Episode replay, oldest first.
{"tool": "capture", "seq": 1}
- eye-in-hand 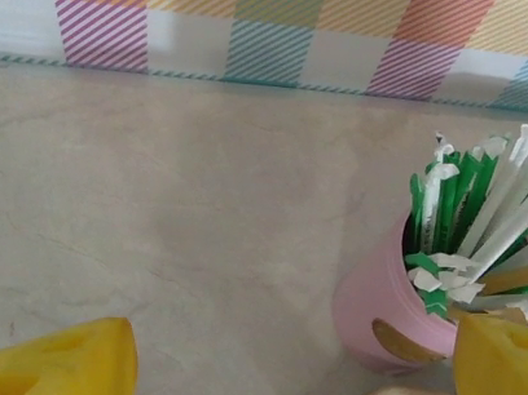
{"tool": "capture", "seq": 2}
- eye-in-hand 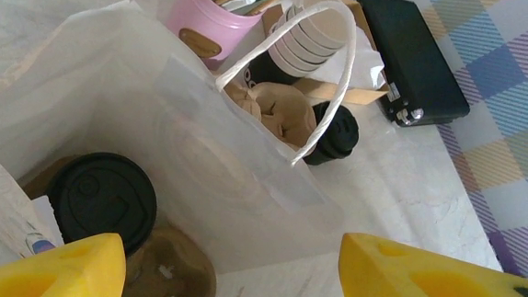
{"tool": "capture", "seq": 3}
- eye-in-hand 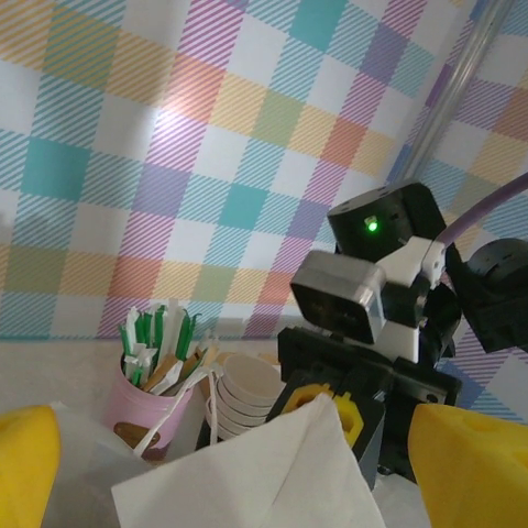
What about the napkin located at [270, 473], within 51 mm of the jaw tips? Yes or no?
No
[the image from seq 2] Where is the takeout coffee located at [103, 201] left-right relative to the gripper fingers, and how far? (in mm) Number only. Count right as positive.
-96
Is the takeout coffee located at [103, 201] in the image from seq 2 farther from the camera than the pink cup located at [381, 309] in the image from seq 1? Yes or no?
No
